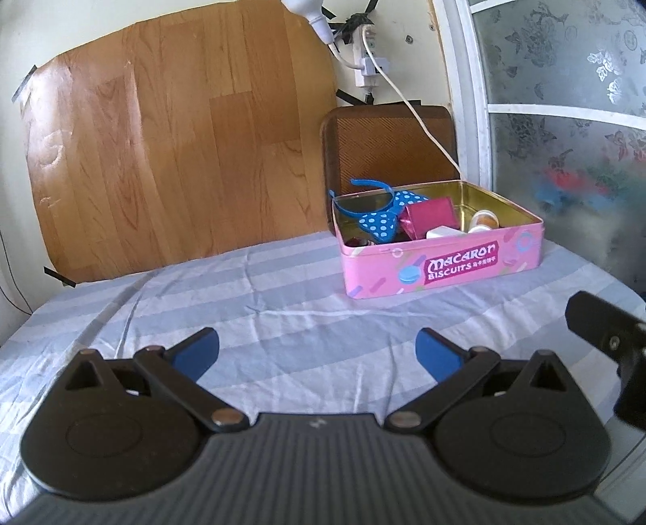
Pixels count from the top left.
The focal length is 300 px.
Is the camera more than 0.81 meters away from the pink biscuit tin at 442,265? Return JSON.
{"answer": false}
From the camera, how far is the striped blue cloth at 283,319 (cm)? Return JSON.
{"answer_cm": 34.9}
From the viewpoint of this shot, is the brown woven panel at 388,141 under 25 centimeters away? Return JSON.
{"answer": false}
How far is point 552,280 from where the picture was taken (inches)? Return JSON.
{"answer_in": 12.2}
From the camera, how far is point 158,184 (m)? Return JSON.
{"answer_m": 0.530}
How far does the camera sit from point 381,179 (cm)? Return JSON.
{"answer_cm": 63.8}
